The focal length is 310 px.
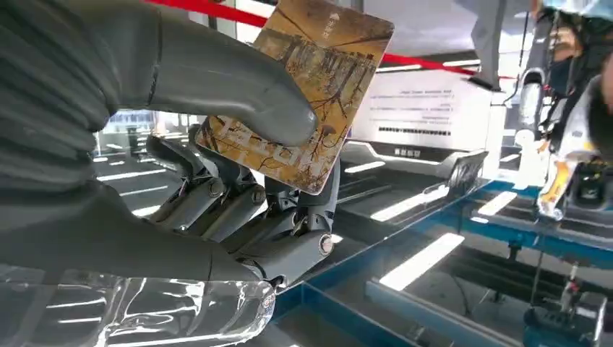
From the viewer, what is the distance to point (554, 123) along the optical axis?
4.797 feet

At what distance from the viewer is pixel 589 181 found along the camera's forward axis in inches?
56.33

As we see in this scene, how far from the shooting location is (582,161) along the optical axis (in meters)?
1.415

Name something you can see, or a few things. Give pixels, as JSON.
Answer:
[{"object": "card", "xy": [311, 95]}]
